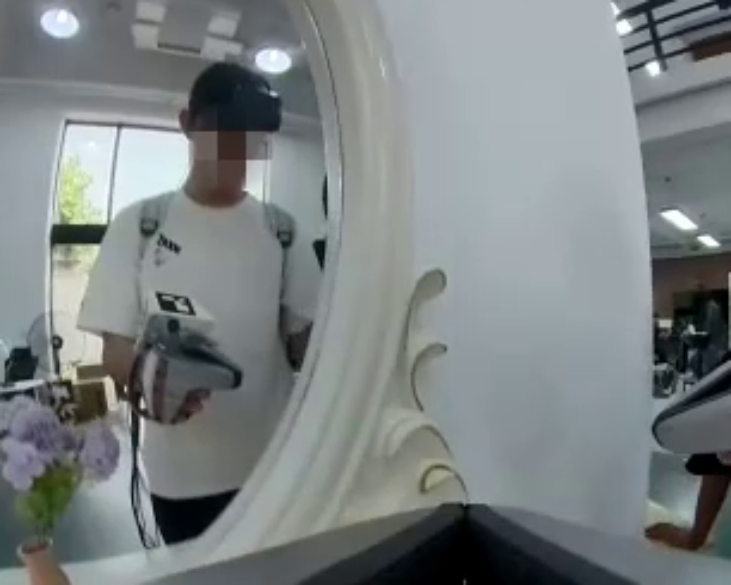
Which is nearer to the camera, would you say: the point at <576, 58> or the point at <641, 237>? the point at <576, 58>
Is the separation between the point at <278, 409> and the camera under 60 centimetres? yes
Range to the point at <330, 156>? Round it. Write numbers in words. twenty-nine centimetres
Where along the depth axis is the point at <641, 275>, counting from the camera? Round it. Write numbers in words. sixty-seven centimetres
What's the distance from my viewpoint to the point at <395, 469>? Round it. Write numbers in words. twenty-seven centimetres
